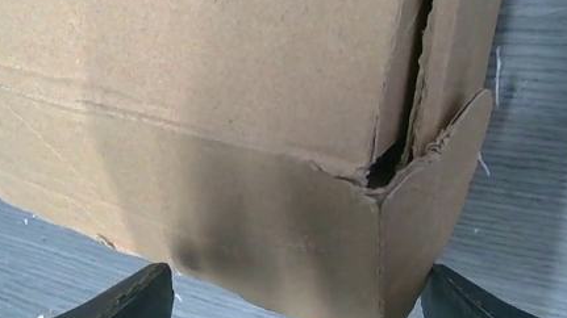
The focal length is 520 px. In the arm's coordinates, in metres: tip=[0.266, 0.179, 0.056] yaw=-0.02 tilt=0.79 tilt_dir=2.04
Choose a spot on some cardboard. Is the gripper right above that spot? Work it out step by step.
Cardboard: at (222, 84)
Spot straight below the gripper: (291, 271)
Offset right in the picture ≈ 0.005 m (measured in the arm's xy plane; from this camera angle, the point appears left of the landing spot)
Offset up in the picture ≈ 0.051 m
Picture right, in the arm's axes = (cos(yaw), sin(yaw)) = (cos(-0.02), sin(-0.02)) = (1.000, -0.020)
Picture up, in the arm's axes = (-sin(yaw), cos(yaw)) = (0.020, 1.000)
Move = offset right * picture right + offset up * picture up = 0.005 * (1.000, -0.020) + 0.051 * (0.020, 1.000) = (0.006, 0.051) m
Target = tip + move = (0.266, 0.179) + (0.006, 0.051) = (0.272, 0.230) m
Distance to move = sqrt(0.006^2 + 0.051^2) = 0.051 m
Lined up (within 0.02 m)? 0.051 >= 0.02, so no
